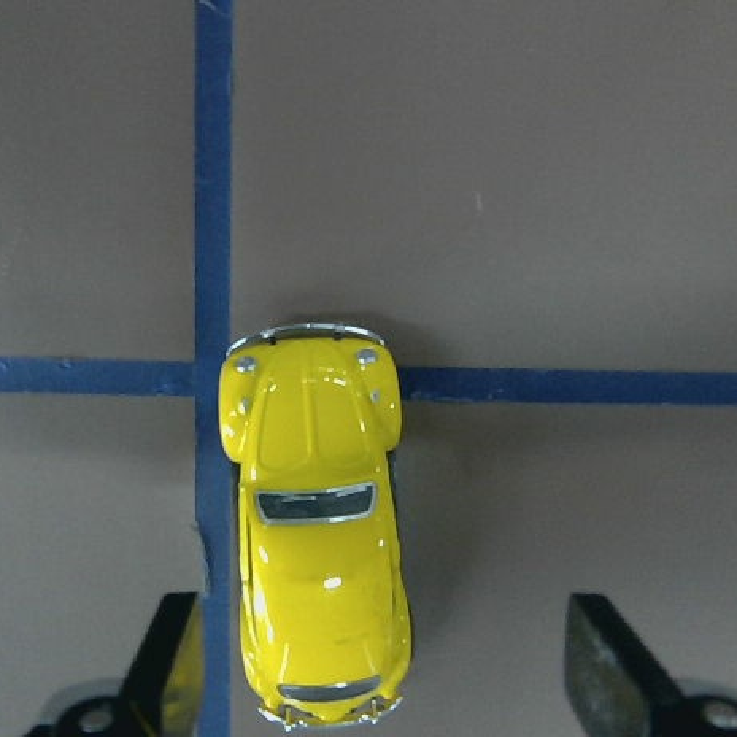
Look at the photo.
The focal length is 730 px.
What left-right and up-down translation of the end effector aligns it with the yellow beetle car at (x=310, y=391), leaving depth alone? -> Translate 1.6 centimetres left and 4.7 centimetres up.
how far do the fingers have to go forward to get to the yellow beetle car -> About 2.4 centimetres along the axis.
